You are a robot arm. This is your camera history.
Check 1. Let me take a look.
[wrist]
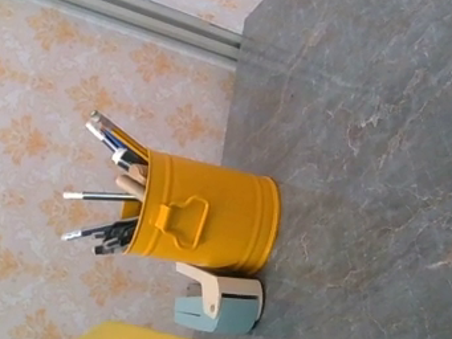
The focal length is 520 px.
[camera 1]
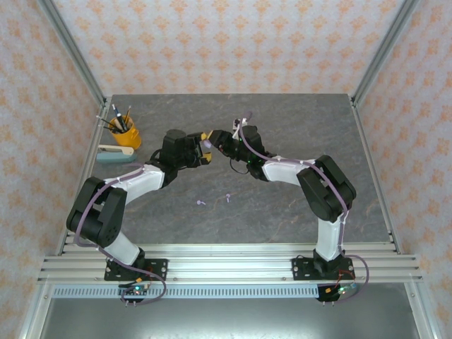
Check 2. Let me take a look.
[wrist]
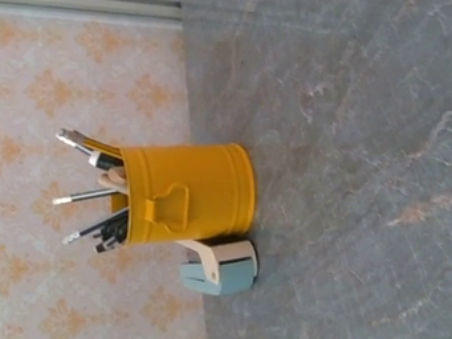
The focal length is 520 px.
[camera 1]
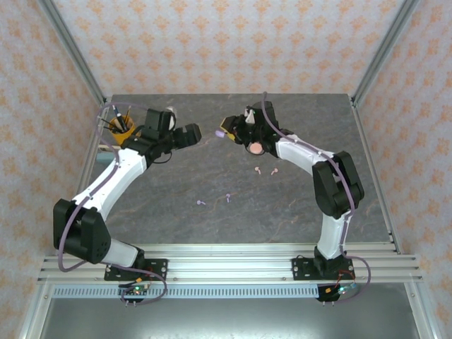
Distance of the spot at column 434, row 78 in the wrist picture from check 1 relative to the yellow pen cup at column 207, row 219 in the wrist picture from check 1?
Roughly 0.201 m.
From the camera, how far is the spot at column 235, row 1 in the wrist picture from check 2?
0.506 m, roughly.
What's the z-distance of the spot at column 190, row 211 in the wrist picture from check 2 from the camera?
Close to 0.450 m.
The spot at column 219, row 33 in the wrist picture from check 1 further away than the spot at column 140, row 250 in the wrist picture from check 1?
Yep
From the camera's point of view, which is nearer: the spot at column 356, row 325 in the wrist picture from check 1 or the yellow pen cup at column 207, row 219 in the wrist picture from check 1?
It looks like the spot at column 356, row 325 in the wrist picture from check 1 is nearer.
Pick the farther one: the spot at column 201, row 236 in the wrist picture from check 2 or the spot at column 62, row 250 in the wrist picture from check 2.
My answer is the spot at column 62, row 250 in the wrist picture from check 2.
